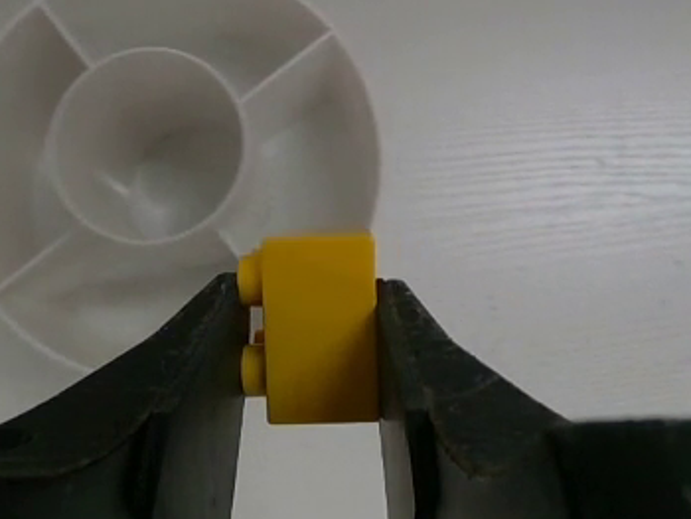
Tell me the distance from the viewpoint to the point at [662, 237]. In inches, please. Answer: 14.0 inches
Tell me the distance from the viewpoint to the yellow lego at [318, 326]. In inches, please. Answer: 5.1 inches
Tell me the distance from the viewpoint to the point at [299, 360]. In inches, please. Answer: 5.1 inches
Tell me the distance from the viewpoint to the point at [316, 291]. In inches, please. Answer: 5.1 inches
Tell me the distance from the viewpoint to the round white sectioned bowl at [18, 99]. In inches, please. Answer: 11.5 inches
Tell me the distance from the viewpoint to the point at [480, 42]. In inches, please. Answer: 14.3 inches
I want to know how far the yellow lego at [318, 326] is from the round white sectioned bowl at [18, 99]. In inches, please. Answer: 8.5 inches
